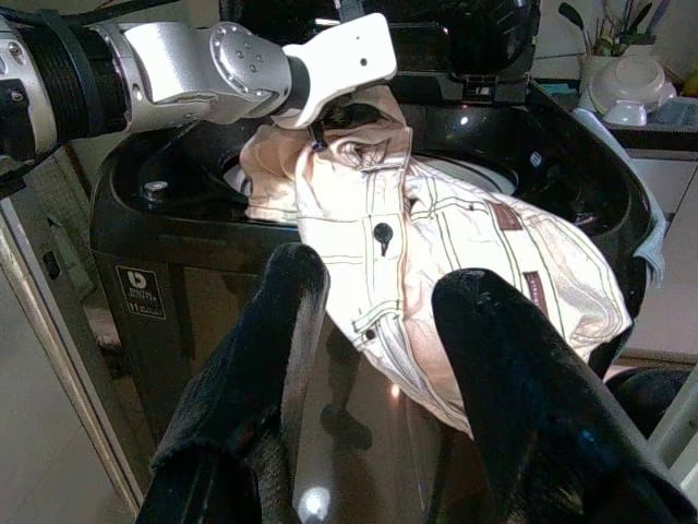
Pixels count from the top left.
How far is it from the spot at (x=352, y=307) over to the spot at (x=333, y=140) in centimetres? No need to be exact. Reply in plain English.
Estimated: 16 cm.
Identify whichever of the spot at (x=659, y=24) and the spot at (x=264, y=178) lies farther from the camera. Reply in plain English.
The spot at (x=659, y=24) is the farther one.
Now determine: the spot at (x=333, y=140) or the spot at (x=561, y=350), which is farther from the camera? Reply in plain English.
The spot at (x=333, y=140), I'd say.
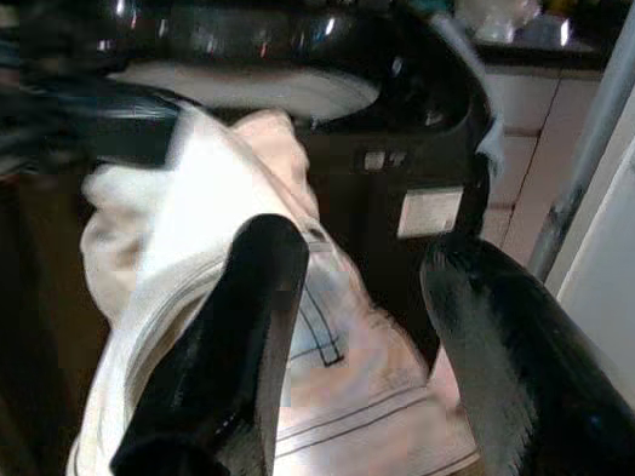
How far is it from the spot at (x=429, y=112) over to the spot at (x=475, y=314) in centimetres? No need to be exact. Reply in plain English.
Estimated: 43 cm.
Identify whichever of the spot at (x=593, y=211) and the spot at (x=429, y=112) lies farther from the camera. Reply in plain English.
The spot at (x=429, y=112) is the farther one.
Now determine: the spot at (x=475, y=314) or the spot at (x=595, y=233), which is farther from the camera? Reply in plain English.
The spot at (x=595, y=233), I'd say.
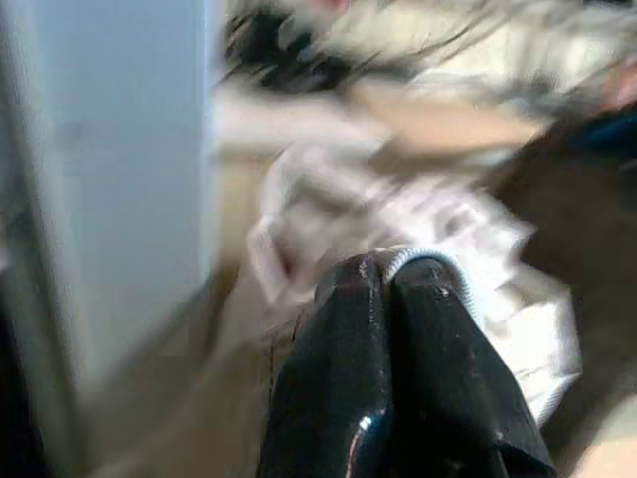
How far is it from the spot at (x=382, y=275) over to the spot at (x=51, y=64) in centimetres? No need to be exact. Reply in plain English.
Estimated: 33 cm.
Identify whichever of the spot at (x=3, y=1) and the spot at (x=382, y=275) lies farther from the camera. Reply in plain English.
The spot at (x=3, y=1) is the farther one.
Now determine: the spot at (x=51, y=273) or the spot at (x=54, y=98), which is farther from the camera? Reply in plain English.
The spot at (x=51, y=273), I'd say.
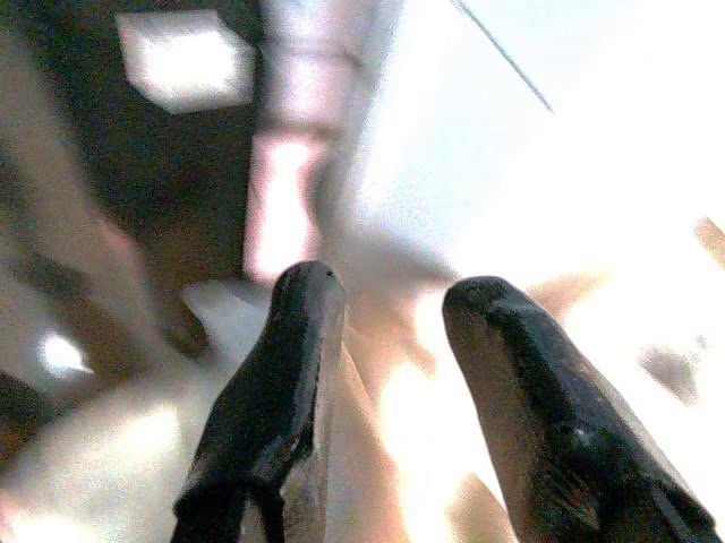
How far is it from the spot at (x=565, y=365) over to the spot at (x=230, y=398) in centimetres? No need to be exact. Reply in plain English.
Estimated: 5 cm.
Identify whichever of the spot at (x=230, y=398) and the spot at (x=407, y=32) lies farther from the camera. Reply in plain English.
The spot at (x=407, y=32) is the farther one.
